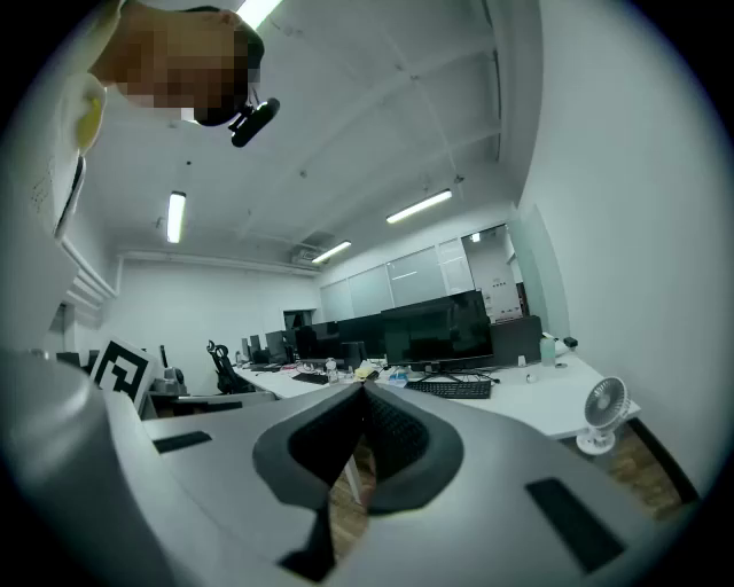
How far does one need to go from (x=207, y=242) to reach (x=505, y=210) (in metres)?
5.996

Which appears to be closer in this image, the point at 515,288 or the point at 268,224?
the point at 515,288

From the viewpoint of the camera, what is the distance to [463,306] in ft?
2.765

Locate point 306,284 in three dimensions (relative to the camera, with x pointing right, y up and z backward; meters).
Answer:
(-1.763, 0.408, -5.066)

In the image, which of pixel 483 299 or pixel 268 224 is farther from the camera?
pixel 268 224

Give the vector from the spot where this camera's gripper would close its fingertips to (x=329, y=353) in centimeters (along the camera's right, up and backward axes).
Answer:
(-28.9, -41.1, -128.9)

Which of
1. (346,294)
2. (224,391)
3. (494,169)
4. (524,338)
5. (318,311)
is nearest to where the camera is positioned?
(524,338)

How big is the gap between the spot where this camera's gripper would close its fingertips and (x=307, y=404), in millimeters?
38

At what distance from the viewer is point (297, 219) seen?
11.336 feet

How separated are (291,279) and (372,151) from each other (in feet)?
12.252

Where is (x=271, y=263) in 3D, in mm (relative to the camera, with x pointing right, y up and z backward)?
(-2330, 878, -3946)

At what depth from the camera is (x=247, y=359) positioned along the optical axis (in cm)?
258.8

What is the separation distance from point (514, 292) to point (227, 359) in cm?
456.2

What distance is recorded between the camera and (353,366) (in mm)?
1386

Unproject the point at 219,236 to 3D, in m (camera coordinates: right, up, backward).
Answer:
(-3.172, 1.348, -2.999)

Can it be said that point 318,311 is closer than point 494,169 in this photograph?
No

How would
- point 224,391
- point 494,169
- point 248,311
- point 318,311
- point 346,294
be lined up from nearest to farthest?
point 224,391
point 494,169
point 248,311
point 346,294
point 318,311

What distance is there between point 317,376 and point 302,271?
3.907 meters

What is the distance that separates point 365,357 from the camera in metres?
1.380

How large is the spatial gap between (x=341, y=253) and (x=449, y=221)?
2785 mm

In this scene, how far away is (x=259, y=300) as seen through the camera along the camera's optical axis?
383.6 centimetres

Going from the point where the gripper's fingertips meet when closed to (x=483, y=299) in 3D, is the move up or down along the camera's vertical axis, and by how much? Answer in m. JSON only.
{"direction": "up", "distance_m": 0.046}

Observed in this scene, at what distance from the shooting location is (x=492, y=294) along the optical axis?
2828mm

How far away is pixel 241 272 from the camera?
3.580 metres

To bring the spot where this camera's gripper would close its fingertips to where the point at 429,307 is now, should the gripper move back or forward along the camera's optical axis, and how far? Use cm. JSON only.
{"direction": "forward", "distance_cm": 84.4}

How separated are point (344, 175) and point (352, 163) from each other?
292 mm

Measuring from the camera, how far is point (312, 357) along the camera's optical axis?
1543 millimetres
